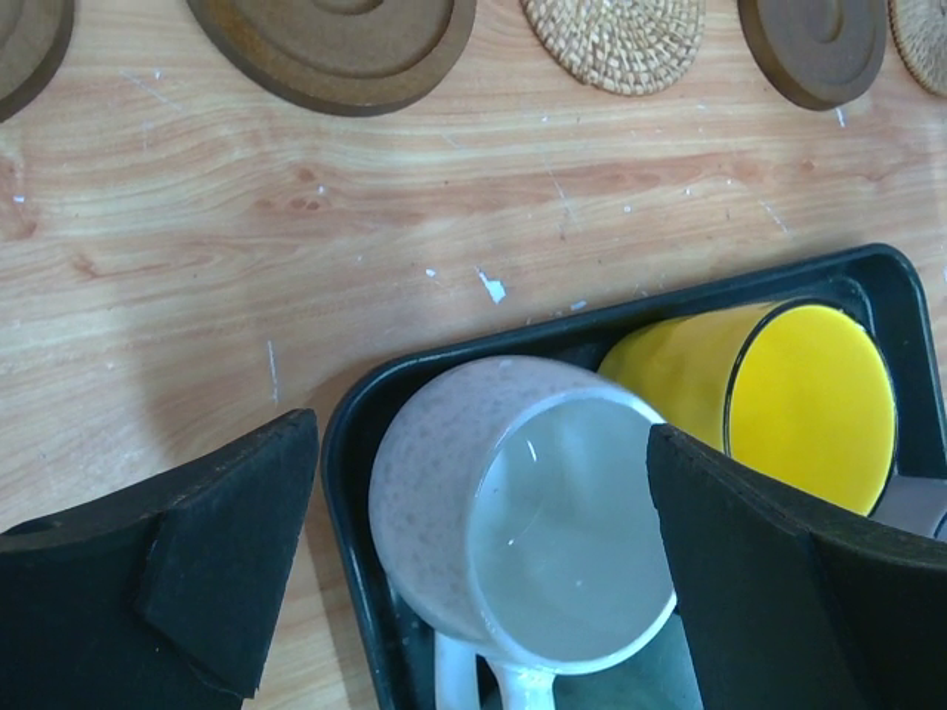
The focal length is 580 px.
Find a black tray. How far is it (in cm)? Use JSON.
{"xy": [873, 281], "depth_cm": 33.2}
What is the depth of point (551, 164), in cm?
25.4
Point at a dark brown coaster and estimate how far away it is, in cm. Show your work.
Position in the image: (349, 58)
Endpoints: (227, 57), (457, 57)
Size in pixels = 457 - 227 = 230 px
True size ≈ 8.5 cm
Distance = focal length × true size / size in pixels = 580 × 8.5 / 230 = 21.4 cm
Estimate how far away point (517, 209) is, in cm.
24.7
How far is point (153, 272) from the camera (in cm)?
19.1
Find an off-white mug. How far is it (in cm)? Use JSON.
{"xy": [518, 536], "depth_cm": 22.7}
